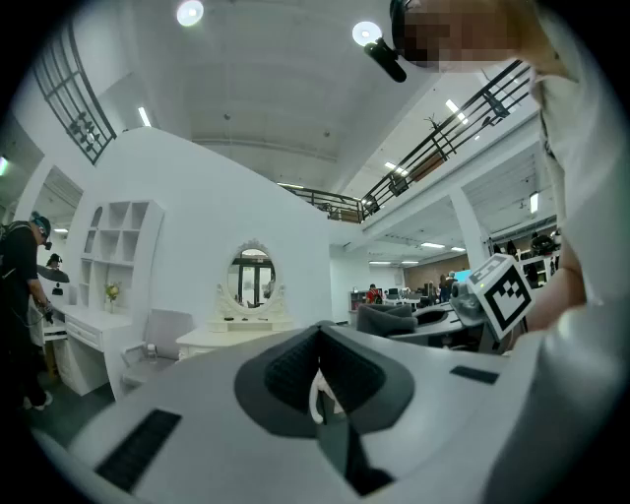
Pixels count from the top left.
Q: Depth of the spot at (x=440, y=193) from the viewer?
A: Around 184 cm.
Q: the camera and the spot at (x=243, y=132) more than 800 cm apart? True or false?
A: false
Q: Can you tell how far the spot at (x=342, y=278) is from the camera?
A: 439 cm or so.
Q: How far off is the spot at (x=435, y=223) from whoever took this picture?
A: Looks like 300 cm.
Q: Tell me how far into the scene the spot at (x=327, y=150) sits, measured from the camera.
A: It's about 426 cm away.
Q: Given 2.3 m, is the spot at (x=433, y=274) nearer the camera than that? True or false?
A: false
